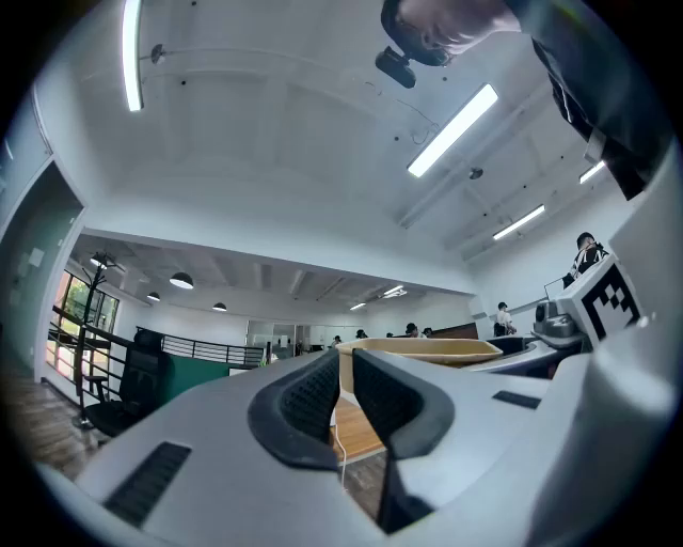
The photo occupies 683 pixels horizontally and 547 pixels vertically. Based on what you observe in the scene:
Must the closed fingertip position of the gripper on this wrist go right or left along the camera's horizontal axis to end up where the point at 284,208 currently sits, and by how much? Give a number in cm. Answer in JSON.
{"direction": "left", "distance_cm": 84.2}

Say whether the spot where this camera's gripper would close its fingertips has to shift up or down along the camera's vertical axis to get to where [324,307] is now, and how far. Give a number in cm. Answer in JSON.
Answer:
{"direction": "down", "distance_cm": 160.3}

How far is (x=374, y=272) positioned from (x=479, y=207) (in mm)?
2951

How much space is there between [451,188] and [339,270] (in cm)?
245.3

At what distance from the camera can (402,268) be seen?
268.3 centimetres

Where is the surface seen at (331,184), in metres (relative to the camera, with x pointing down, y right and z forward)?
(-1.530, -0.202, 2.584)

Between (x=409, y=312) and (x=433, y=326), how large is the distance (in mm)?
1199

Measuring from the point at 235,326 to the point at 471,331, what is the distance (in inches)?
342.78

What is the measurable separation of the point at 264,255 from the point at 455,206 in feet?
11.95

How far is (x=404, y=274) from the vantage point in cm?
265.9

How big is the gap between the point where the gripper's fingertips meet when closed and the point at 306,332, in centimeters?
777.1

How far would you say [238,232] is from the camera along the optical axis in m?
1.72

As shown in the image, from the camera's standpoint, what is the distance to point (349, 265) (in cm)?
222.0

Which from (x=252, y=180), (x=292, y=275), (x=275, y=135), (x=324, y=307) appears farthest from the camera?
(x=324, y=307)

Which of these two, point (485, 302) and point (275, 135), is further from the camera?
point (485, 302)

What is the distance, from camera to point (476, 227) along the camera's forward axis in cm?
323.0

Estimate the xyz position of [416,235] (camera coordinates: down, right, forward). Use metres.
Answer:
(-0.810, 1.618, 3.307)

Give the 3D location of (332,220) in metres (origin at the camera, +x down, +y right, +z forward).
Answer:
(-0.803, -0.164, 2.419)

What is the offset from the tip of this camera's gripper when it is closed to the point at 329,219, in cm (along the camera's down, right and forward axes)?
(-86.8, -22.0, 229.0)

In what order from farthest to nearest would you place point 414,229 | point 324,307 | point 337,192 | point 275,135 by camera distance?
1. point 324,307
2. point 414,229
3. point 337,192
4. point 275,135

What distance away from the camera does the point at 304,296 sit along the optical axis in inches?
291.62

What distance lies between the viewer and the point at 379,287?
6260 mm

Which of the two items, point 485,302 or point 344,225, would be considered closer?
point 344,225

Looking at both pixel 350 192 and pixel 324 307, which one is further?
pixel 324 307

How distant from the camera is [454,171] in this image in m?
2.03

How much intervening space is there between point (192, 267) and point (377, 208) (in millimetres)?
6503

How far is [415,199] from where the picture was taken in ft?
9.27
